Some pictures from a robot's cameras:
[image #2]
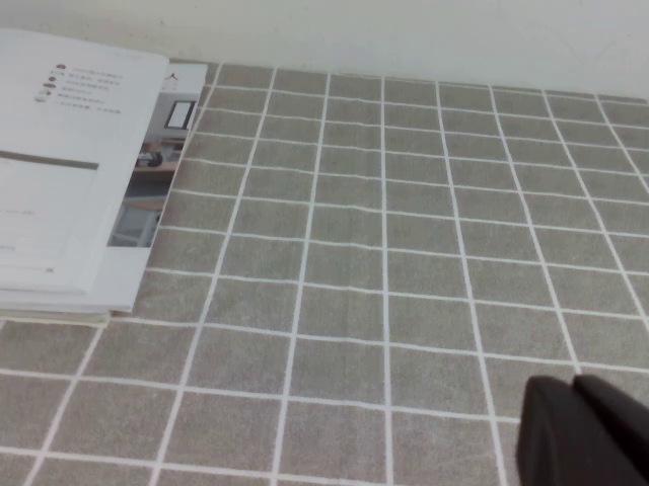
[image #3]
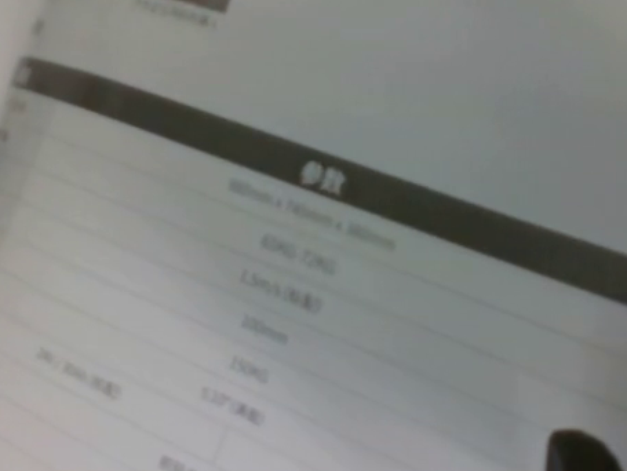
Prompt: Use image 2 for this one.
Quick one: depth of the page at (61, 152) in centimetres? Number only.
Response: 39.6

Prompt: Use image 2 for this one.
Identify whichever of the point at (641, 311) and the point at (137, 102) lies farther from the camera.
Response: point at (137, 102)

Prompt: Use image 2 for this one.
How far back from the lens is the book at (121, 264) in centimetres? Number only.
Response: 33.1

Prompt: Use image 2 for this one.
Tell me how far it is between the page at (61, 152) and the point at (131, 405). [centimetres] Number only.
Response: 19.4

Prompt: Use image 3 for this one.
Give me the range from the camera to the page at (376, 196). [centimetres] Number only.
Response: 14.7

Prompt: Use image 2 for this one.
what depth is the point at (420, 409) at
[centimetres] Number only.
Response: 29.2

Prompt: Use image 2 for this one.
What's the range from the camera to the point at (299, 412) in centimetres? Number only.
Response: 28.5

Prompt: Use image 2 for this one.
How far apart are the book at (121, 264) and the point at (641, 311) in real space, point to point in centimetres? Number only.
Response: 29.4

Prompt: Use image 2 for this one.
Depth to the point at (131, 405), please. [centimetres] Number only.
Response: 28.1

